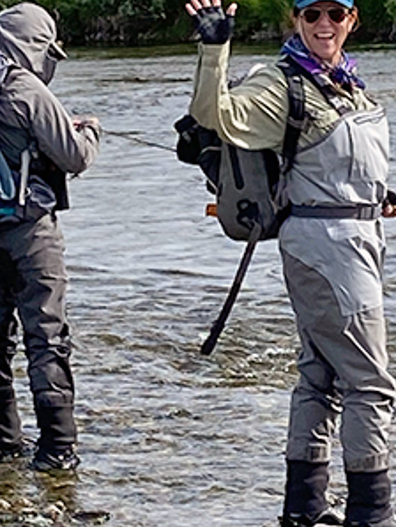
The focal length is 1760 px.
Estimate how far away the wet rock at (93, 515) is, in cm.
728.5
